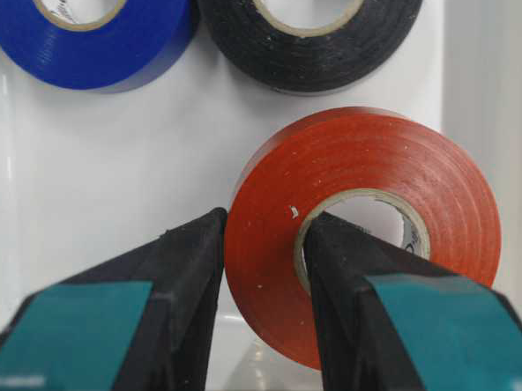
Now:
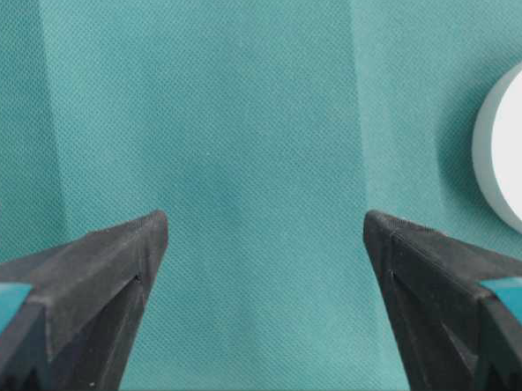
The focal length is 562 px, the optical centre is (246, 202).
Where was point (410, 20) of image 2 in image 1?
out of view
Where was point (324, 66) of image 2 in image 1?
out of view
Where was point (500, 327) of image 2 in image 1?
on the gripper
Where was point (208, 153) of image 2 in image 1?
out of view
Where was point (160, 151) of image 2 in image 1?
out of view
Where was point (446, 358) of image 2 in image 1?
on the gripper
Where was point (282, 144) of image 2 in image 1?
out of view
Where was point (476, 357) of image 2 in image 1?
on the gripper
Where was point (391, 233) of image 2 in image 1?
on the gripper
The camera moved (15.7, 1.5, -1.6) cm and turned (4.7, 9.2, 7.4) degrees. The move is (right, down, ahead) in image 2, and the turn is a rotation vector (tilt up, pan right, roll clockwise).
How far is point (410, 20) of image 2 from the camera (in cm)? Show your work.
Match in image 1: out of view, so can't triangulate
Depth ≈ 21.2 cm
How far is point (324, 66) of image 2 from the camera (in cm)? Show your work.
Match in image 1: out of view, so can't triangulate
Depth ≈ 21.2 cm
